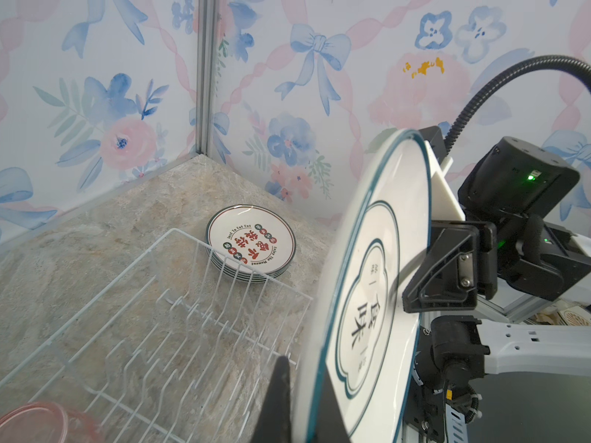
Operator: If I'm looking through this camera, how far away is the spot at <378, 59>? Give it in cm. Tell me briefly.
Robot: The spot at <378, 59> lies at roughly 52.9cm from the camera.
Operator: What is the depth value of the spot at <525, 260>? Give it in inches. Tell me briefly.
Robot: The distance from the camera to the spot at <525, 260> is 10.0in.
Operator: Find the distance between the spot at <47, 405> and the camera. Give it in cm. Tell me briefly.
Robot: The spot at <47, 405> sits 22.8cm from the camera.
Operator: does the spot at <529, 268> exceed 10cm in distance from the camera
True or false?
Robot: True.
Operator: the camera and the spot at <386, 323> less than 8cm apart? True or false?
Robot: False.
